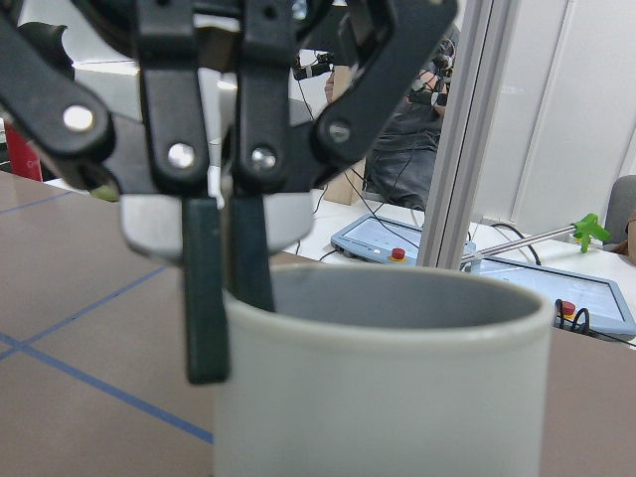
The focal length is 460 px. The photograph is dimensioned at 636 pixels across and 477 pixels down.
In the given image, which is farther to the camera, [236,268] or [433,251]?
[433,251]

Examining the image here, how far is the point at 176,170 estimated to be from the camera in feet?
0.31

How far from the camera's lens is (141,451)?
0.41 metres

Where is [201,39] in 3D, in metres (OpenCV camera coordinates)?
(-0.027, -0.045, 0.105)

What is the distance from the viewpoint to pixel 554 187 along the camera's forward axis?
235.1cm

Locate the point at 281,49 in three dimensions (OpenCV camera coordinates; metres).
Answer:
(-0.009, -0.043, 0.105)

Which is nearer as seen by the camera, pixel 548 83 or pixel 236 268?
pixel 236 268

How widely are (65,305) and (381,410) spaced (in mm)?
627

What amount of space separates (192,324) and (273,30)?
2.68 inches

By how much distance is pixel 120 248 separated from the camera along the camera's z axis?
0.78 m

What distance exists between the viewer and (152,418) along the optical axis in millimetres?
447

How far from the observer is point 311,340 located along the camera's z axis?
9.2 centimetres

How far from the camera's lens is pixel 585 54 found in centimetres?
210.6

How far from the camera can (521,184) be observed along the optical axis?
2.40 meters

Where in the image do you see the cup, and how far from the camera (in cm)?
[388, 387], 9.1 cm

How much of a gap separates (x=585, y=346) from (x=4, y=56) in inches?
27.90

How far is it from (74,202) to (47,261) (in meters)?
0.27

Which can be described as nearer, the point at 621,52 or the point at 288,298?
the point at 288,298
